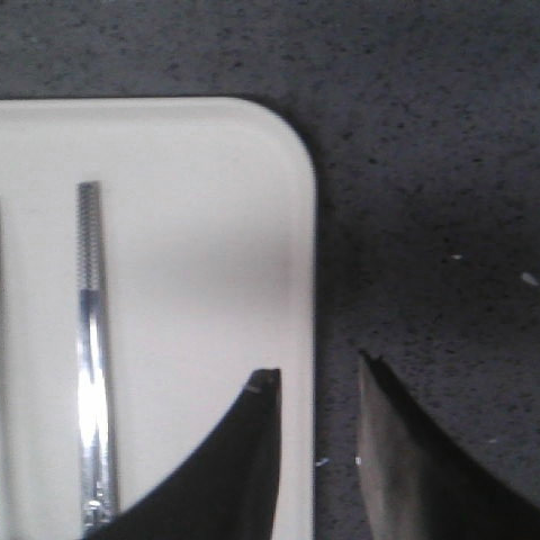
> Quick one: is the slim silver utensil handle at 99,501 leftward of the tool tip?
yes
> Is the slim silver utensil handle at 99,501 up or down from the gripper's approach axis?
down
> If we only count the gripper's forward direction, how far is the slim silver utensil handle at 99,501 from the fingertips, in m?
0.07 meters
